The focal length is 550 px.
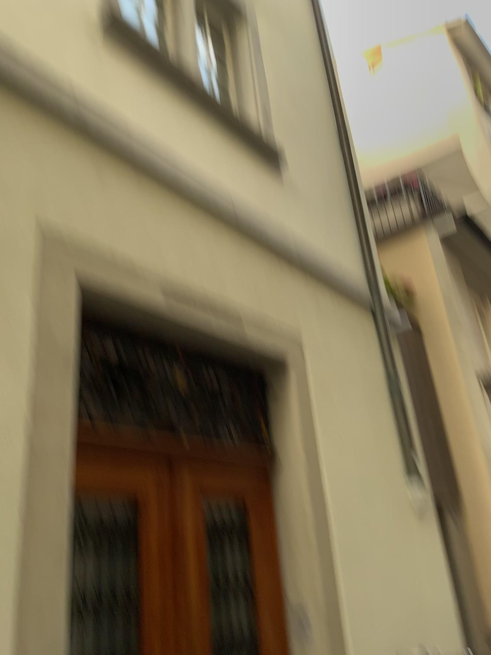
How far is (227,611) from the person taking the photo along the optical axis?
9.59 feet

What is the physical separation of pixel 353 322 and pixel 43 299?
2.95 meters

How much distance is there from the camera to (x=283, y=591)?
3.17m

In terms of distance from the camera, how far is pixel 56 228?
238 centimetres

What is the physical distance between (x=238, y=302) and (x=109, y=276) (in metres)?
0.93

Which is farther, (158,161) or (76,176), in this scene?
(158,161)

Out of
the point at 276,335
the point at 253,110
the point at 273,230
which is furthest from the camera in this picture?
the point at 253,110

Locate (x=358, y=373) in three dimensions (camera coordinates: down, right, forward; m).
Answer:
(0.38, 0.89, 4.36)

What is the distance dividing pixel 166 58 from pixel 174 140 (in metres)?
0.84

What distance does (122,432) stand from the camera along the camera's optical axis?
2576 mm

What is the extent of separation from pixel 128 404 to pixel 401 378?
2987mm

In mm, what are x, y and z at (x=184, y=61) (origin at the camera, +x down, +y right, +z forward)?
(-1954, -461, 4051)

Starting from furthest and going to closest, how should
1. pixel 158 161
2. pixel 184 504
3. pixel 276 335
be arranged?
pixel 276 335
pixel 158 161
pixel 184 504

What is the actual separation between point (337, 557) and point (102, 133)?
271cm

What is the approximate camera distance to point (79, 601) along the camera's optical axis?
7.54 feet

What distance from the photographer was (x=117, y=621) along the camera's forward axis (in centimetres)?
237

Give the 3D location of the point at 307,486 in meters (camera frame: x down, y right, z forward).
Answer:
(0.98, 0.37, 3.35)

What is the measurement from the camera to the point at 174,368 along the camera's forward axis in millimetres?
3057

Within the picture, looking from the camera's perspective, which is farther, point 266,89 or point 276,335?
point 266,89

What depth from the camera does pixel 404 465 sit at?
4.45 m

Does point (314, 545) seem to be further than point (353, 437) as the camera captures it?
No

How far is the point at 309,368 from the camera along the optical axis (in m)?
3.72

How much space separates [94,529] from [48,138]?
70.0 inches
